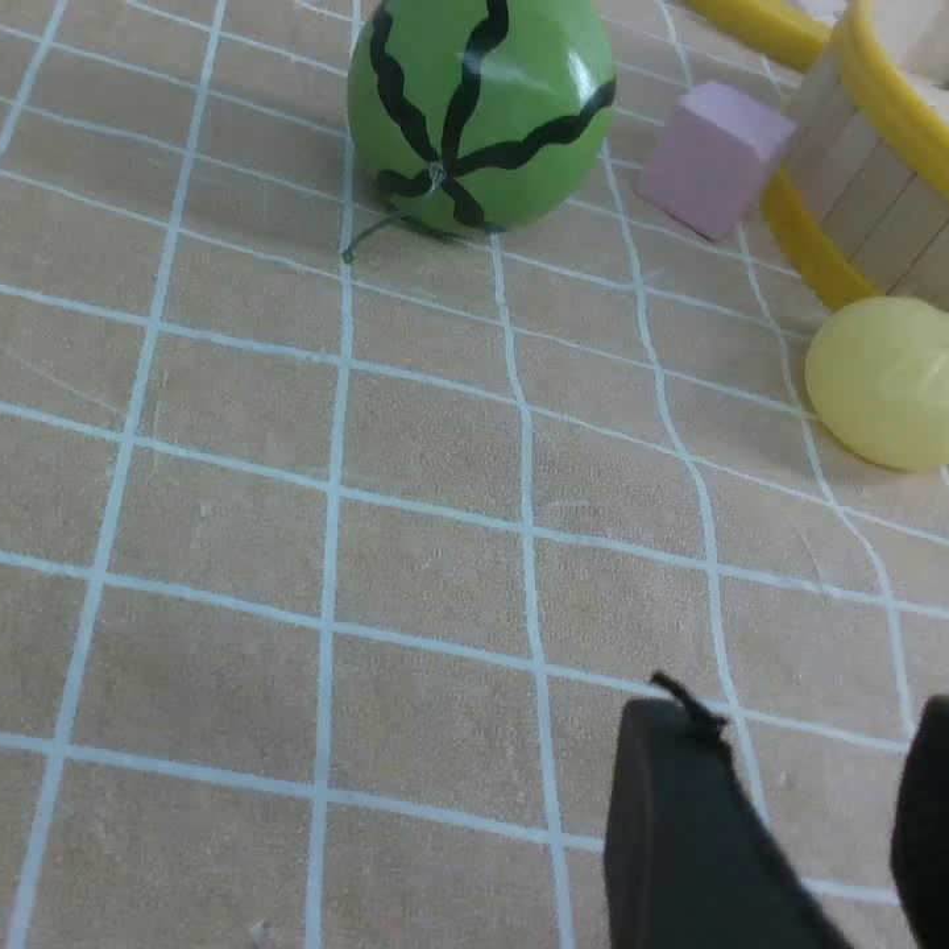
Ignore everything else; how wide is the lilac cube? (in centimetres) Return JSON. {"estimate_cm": 3.9}
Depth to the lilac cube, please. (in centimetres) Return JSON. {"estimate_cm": 39.6}
